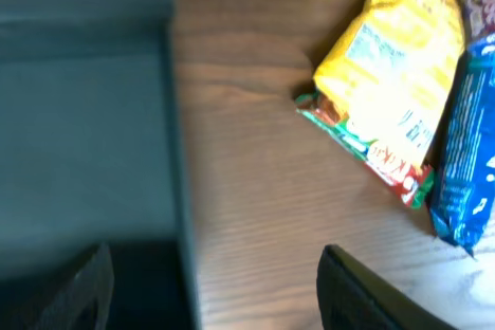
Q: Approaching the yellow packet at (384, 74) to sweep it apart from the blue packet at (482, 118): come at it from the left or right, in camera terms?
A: right
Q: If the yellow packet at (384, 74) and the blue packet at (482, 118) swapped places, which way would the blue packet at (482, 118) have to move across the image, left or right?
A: left
